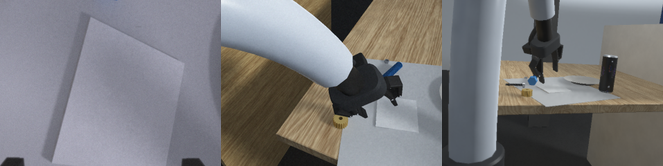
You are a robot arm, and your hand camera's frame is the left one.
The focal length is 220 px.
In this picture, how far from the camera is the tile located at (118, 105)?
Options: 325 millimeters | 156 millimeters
156 millimeters
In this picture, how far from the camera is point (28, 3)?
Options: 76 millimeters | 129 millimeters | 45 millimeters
129 millimeters
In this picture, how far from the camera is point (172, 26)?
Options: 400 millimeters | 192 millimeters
192 millimeters
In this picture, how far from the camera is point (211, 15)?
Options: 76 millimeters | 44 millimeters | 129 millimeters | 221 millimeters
221 millimeters
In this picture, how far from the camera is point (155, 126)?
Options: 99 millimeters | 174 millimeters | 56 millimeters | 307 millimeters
174 millimeters
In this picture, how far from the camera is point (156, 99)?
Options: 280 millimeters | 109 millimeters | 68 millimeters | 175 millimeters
175 millimeters
